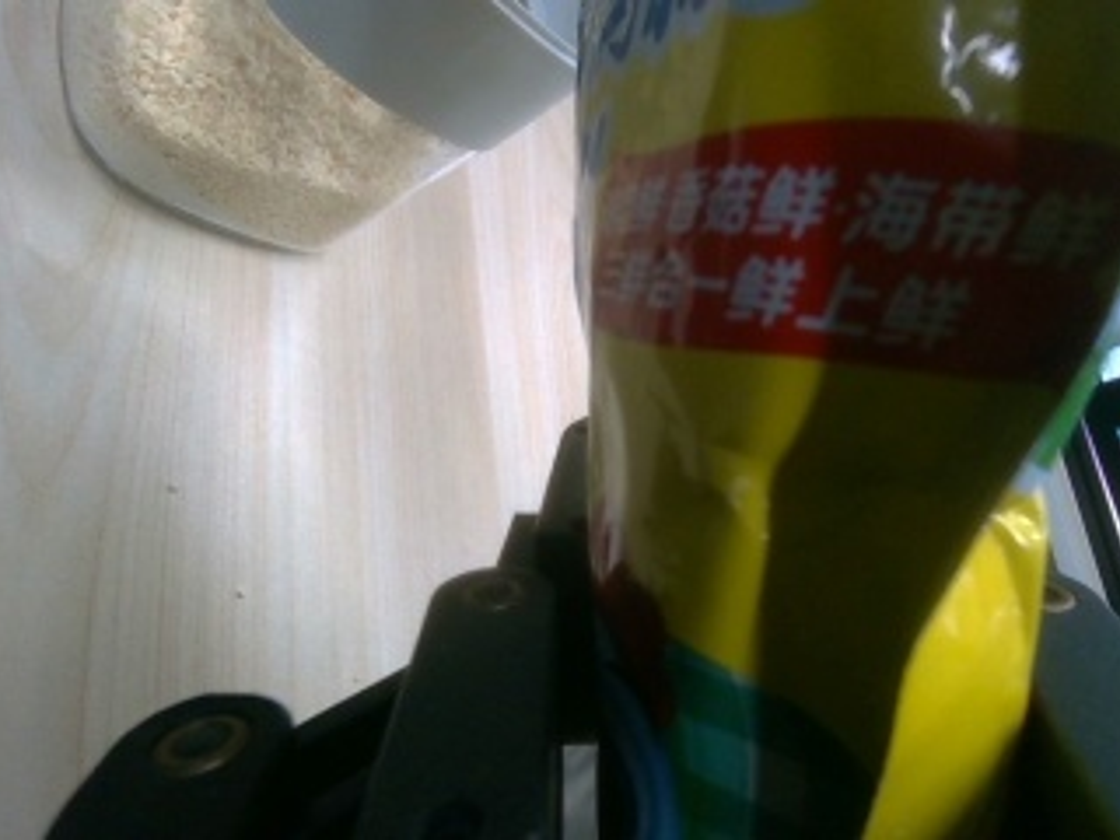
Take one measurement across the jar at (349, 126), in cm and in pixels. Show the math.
Actual size ≈ 9.7 cm
Edge pixels: (75, 126), (519, 126)
Apparent size = 519 - 75 = 444 px
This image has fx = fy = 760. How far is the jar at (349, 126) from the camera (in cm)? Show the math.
Depth = focal length * actual size / apparent size = 760 * 9.7 / 444 = 16.6 cm
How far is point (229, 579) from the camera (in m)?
0.172
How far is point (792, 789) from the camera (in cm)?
6.0
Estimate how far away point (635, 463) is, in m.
0.063
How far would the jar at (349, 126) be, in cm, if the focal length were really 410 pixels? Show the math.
Depth = focal length * actual size / apparent size = 410 * 9.7 / 444 = 9.0 cm
